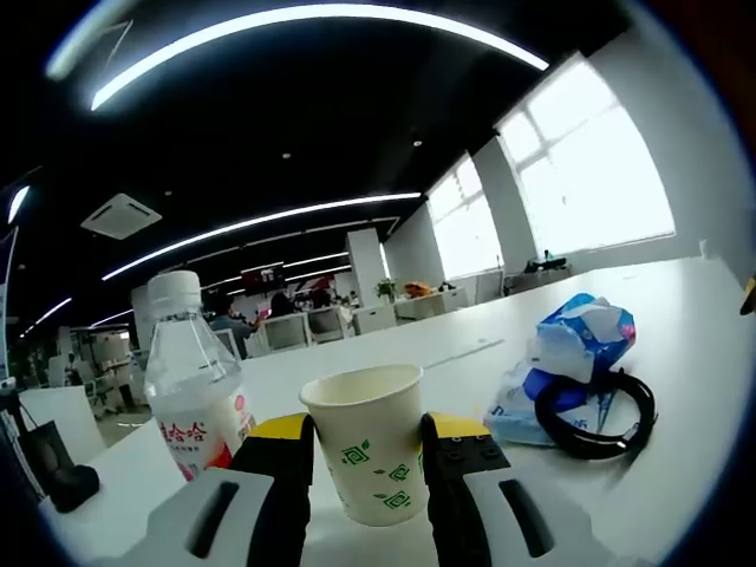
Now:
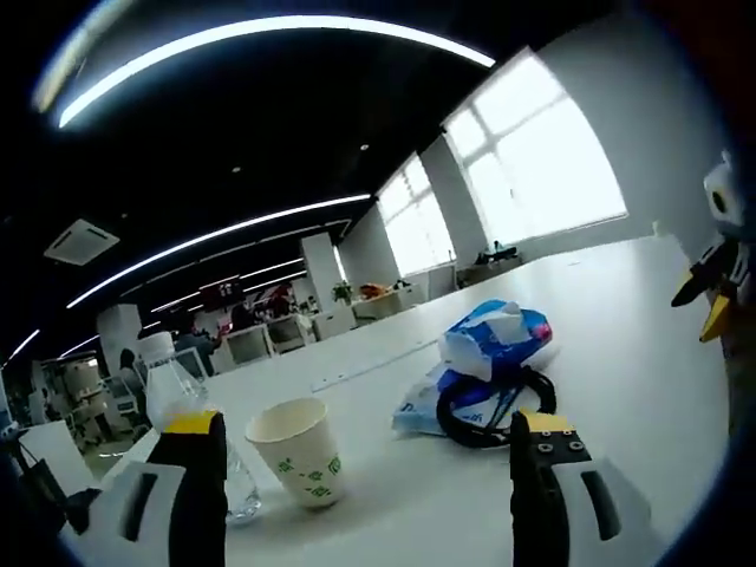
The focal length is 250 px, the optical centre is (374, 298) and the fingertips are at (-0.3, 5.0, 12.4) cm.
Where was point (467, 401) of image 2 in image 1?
[561, 405]
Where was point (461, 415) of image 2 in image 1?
[567, 420]
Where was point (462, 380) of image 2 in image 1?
[556, 381]
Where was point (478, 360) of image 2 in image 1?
[578, 357]
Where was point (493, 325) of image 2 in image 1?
[588, 319]
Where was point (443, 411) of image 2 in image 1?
[545, 415]
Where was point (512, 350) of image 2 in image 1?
[609, 349]
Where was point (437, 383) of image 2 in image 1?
[523, 384]
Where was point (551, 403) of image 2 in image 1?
[649, 412]
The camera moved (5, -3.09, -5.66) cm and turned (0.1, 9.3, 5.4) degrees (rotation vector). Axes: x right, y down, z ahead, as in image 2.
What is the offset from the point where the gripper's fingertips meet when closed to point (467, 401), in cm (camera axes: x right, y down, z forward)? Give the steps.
Match in image 1: (561, 405)
Lens distortion: too large to triangulate
Depth by eye ≈ 24.9 cm
Right of the camera ≈ 10.3 cm
Down from the camera ≈ 11.5 cm
Offset = (right, down, depth) - fingertips = (10.3, 11.5, 24.9) - (-0.3, 5.0, 12.4) = (10.6, 6.5, 12.5) cm
Would the fingertips close on that exact spot? no
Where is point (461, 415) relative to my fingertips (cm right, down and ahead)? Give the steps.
Match in image 1: (567, 420)
Lens distortion: too large to triangulate
Depth by eye ≈ 22.5 cm
Right of the camera ≈ 8.9 cm
Down from the camera ≈ 12.0 cm
Offset = (right, down, depth) - fingertips = (8.9, 12.0, 22.5) - (-0.3, 5.0, 12.4) = (9.2, 7.0, 10.1) cm
Would the fingertips close on that exact spot? no
